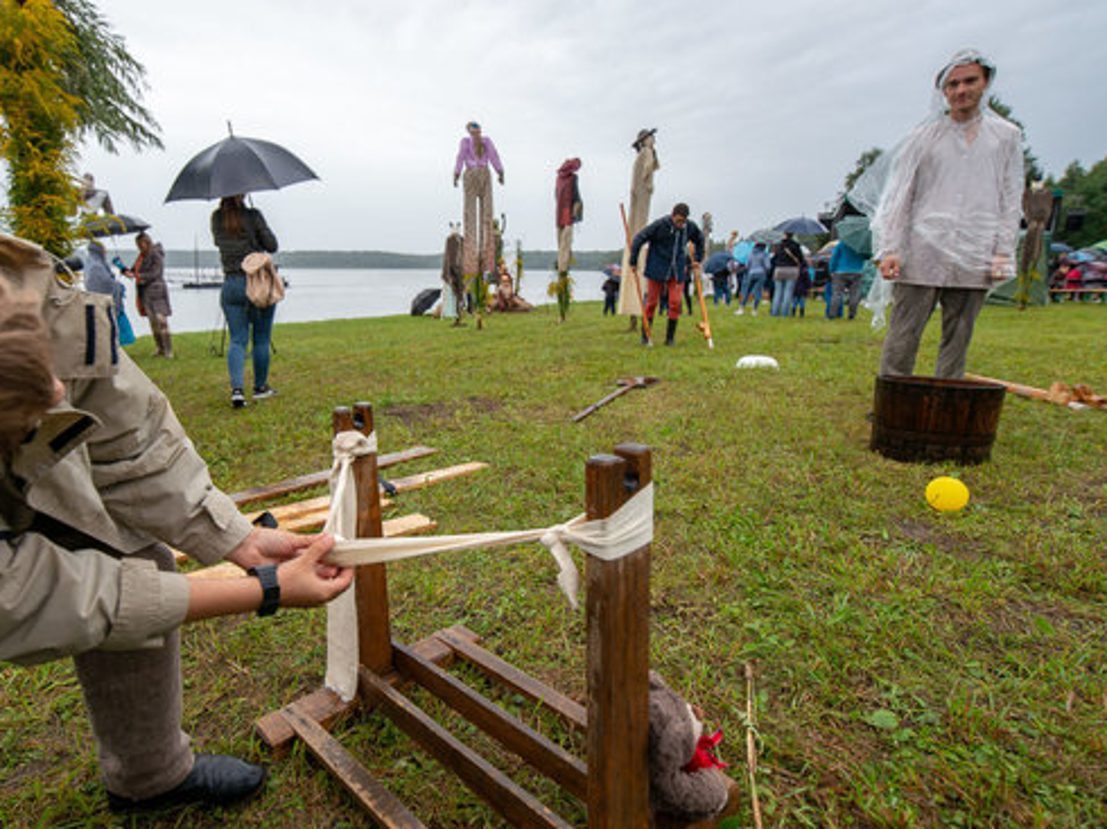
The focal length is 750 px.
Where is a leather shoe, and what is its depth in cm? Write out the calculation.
Pixel: (202, 787)
Edges: (111, 809), (267, 771)
Size in pixels = √((267 - 111)² + (809 - 771)²) = 161 px
Physical size ≈ 24.5 cm
Distance = focal length × physical size / size in pixels = 750 × 24.5 / 161 = 114.1 cm
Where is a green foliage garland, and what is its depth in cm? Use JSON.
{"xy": [28, 107], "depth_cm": 283.9}
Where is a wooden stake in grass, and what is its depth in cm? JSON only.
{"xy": [753, 784], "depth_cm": 112.8}
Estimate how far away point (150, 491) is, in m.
1.01
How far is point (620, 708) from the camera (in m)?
0.93
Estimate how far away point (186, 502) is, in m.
1.02
